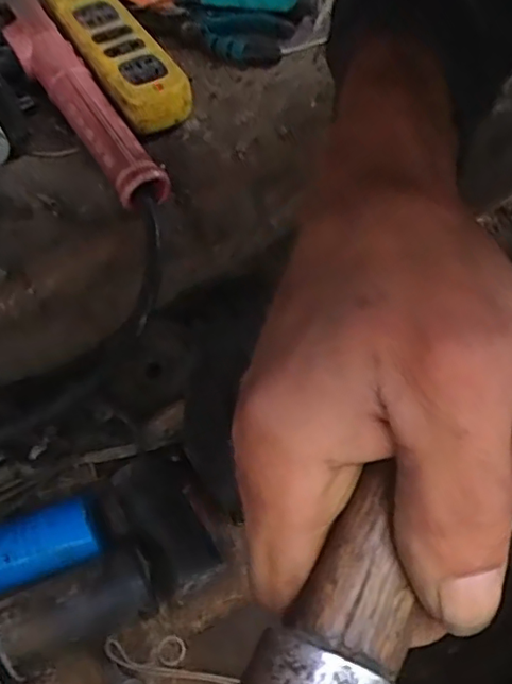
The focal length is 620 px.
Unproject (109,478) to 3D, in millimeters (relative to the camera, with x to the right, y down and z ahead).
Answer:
(-114, 107, 482)

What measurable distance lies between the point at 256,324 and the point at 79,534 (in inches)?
8.51

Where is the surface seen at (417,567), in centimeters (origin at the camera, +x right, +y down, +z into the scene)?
(3.8, 5.3, 13.8)

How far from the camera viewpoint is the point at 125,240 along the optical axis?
509 millimetres

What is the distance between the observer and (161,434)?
0.523m

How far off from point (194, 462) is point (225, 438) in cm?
3.0

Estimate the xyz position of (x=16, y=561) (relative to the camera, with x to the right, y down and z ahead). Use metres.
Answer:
(-0.171, 0.157, 0.437)

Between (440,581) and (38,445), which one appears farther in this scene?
(38,445)

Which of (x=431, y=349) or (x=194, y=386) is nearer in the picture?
(x=431, y=349)

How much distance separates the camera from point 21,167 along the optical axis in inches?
20.92

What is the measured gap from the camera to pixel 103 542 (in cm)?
43.5

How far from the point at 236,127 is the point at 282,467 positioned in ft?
1.482

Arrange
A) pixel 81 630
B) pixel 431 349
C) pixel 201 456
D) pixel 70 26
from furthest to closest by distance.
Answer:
pixel 70 26 > pixel 201 456 > pixel 81 630 > pixel 431 349

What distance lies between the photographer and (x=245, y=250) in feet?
1.746

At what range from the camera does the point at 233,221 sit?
1.735 ft

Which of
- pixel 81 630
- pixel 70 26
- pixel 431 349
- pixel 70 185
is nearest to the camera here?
pixel 431 349

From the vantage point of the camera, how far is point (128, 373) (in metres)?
0.526

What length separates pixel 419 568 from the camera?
0.138 m

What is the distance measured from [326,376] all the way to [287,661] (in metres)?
0.064

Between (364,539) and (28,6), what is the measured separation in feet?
1.926

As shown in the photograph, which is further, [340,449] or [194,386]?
[194,386]

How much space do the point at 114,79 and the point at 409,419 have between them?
478 mm

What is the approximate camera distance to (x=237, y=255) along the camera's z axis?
0.530m
